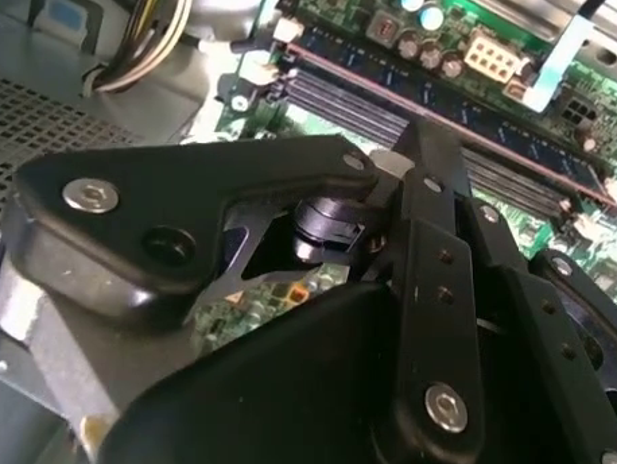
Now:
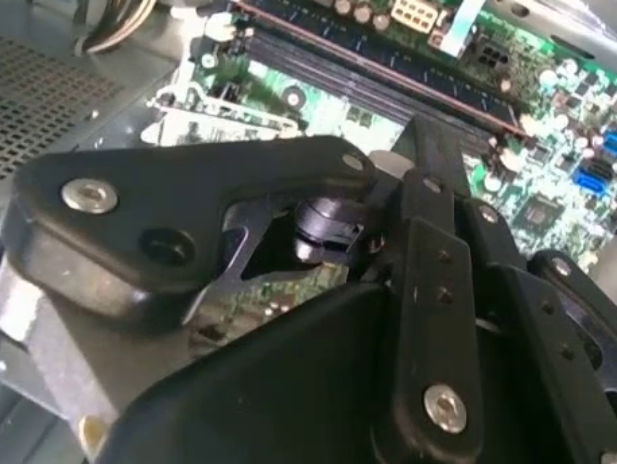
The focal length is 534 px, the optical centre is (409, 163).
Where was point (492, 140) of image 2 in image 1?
[564, 203]
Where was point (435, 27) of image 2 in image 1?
[515, 76]
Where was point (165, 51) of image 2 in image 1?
[187, 89]
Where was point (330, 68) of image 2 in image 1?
[385, 117]
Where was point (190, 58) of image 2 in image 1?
[217, 97]
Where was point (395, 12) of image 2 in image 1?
[469, 58]
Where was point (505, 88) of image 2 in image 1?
[589, 147]
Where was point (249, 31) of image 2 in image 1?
[293, 73]
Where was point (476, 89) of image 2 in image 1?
[553, 146]
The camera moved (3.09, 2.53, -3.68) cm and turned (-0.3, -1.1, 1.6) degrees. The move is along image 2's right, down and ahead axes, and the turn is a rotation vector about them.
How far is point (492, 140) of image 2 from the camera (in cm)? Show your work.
Same point in image 1: (564, 203)
Lens distortion: small
With the camera's turn undone = (564, 203) rotated by (0.3, 1.1, -1.6) degrees = (576, 196)
Parallax in x = 576 - 492 = 84 px
Pixels from centre = 576 - 409 = 167 px
Depth = (focal length * move right - pixels from centre * move ahead) / parallax = (534 * 3.09 - 167 * (-3.68)) / 84 = (1650.06 - (-614.56)) / 84 = 2264.62 / 84 = 27.0 cm
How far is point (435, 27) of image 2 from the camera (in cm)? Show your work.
Same point in image 1: (515, 76)
Lens distortion: small
With the camera's turn undone = (515, 76) rotated by (0.3, 1.1, -1.6) degrees = (523, 70)
Parallax in x = 523 - 435 = 88 px
Pixels from centre = 523 - 409 = 114 px
Depth = (focal length * move right - pixels from centre * move ahead) / parallax = (534 * 3.09 - 114 * (-3.68)) / 88 = (1650.06 - (-419.52)) / 88 = 2069.58 / 88 = 23.5 cm
